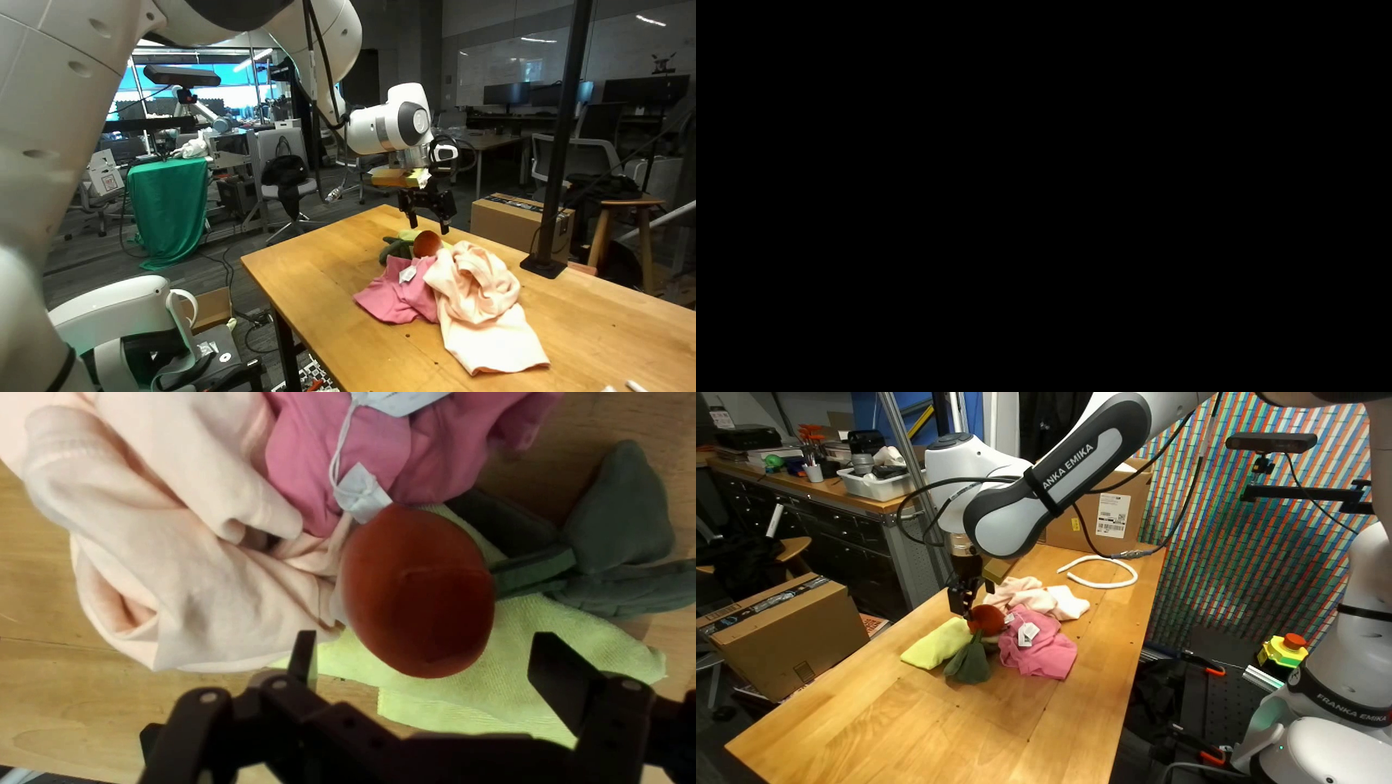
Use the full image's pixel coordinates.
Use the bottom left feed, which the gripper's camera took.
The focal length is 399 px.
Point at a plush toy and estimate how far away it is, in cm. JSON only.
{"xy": [419, 593], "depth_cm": 15.8}
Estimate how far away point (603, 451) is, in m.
0.214
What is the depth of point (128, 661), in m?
0.322
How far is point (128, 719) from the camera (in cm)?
34.3
